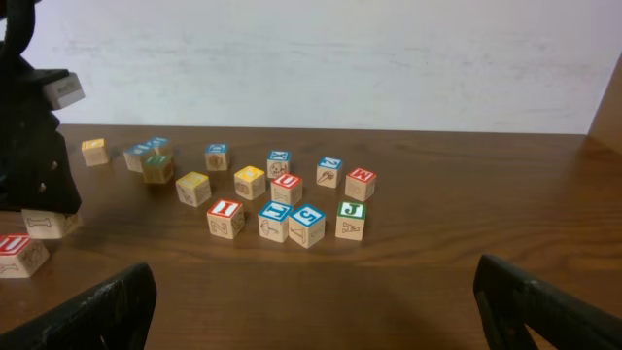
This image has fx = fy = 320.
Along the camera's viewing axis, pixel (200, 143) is 55.4 centimetres out.
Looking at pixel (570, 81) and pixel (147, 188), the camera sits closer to pixel (147, 188).
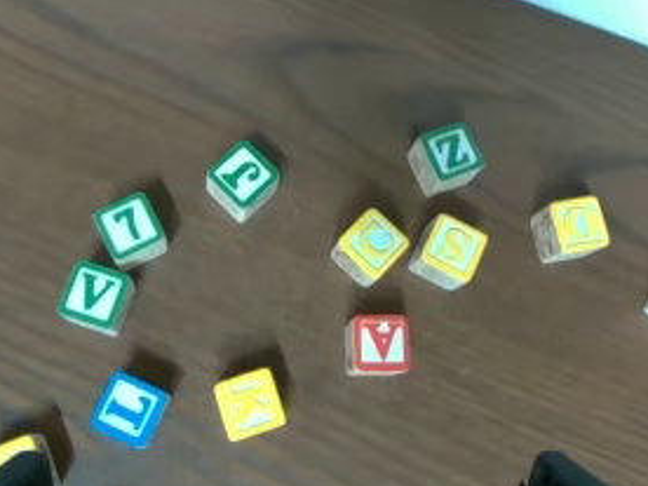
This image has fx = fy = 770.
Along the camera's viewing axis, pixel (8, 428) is 39.9 centimetres out.
